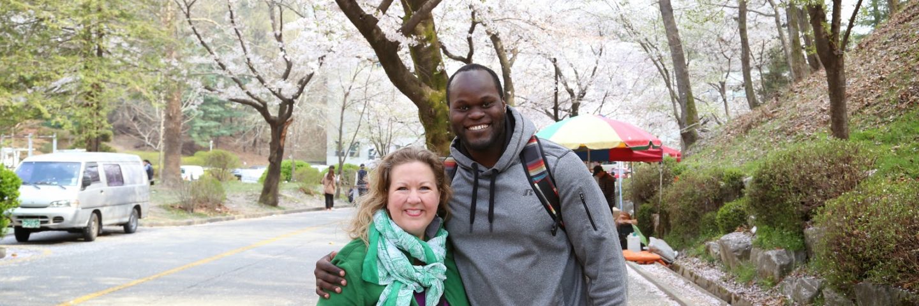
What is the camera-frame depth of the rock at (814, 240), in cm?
769.1
